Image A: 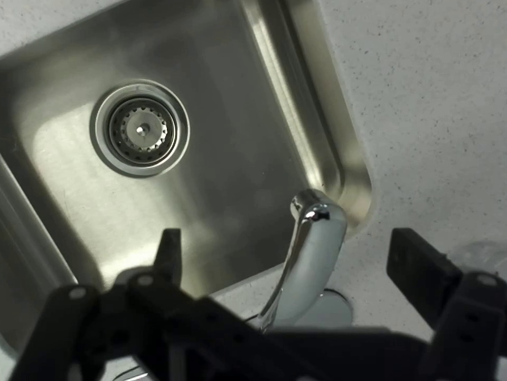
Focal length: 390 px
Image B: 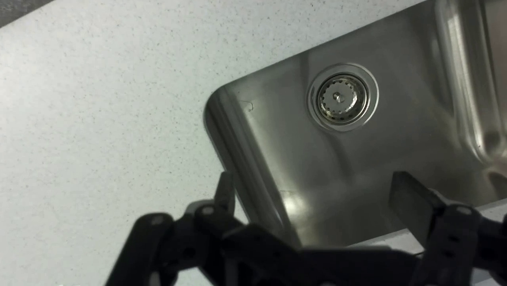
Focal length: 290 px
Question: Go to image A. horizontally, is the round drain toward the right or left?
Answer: Left

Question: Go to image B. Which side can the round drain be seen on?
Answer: Right

